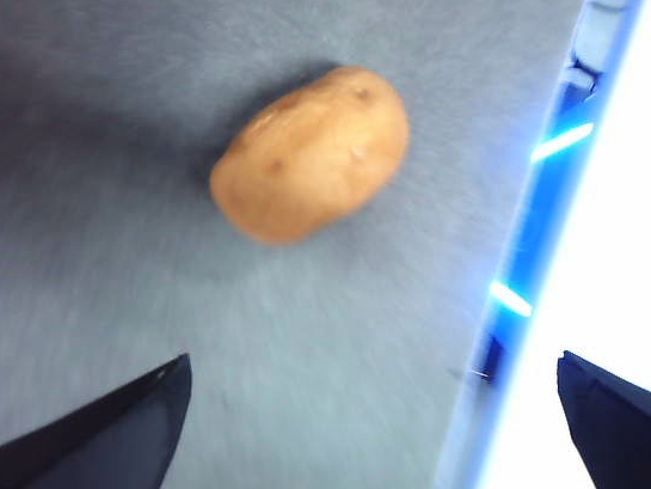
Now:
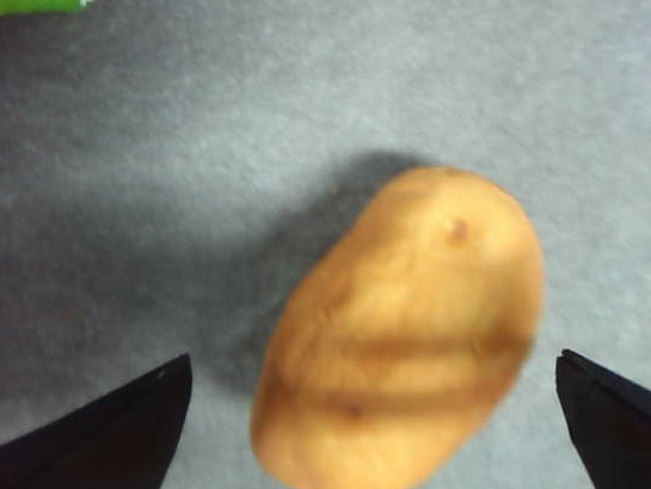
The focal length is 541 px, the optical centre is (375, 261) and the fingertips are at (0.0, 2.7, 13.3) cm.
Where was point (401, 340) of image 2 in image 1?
[315, 131]
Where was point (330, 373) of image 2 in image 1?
[271, 139]
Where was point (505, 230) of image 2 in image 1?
[389, 103]
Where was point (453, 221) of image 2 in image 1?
[362, 89]
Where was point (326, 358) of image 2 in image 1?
[271, 131]
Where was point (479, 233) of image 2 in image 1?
[374, 98]
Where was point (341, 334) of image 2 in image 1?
[284, 120]
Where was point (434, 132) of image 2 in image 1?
[371, 62]
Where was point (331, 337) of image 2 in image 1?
[278, 121]
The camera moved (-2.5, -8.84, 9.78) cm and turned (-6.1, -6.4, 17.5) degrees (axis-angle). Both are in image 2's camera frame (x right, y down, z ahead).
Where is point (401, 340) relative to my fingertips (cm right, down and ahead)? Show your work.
In image 1: (315, 131)
Lens distortion: small
Corrected for the turn = (315, 131) rotated by (6.1, 6.4, -17.5) degrees = (328, 86)
Disparity in y = 86 - 340 = -254 px
Pixels from centre = 86 - 261 = -175 px
Depth = (focal length · move down - pixels from centre · move ahead) / disparity = (541 · (-8.84) - (-175) · 9.78) / (-254) = (-4782.44 - (-1711.5)) / (-254) = -3070.94 / (-254) = 12.1 cm
Right of the camera = (x - centre x) · depth / focal length = (401 - 375) · 12.1 / 541 = 0.6 cm
Down from the camera = (y - centre y) · depth / focal length = (340 - 261) · 12.1 / 541 = 1.8 cm
Offset = (right, down, depth) - fingertips = (0.6, 1.8, 12.1) - (0.0, 2.7, 13.3) = (0.6, -0.9, -1.2) cm
Between the fingers? maybe
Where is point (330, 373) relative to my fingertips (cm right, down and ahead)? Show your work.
In image 1: (271, 139)
Lens distortion: small
Corrected for the turn = (271, 139) rotated by (6.1, 6.4, -17.5) degrees = (289, 109)
Disparity in y = 109 - 373 = -264 px
Pixels from centre = 109 - 261 = -152 px
Depth = (focal length · move down - pixels from centre · move ahead) / disparity = (541 · (-8.84) - (-152) · 9.78) / (-264) = (-4782.44 - (-1486.56)) / (-264) = -3295.88 / (-264) = 12.5 cm
Right of the camera = (x - centre x) · depth / focal length = (330 - 375) · 12.5 / 541 = -1.0 cm
Down from the camera = (y - centre y) · depth / focal length = (373 - 261) · 12.5 / 541 = 2.6 cm
Offset = (right, down, depth) - fingertips = (-1.0, 2.6, 12.5) - (0.0, 2.7, 13.3) = (-1.0, -0.1, -0.8) cm
Between the fingers? yes
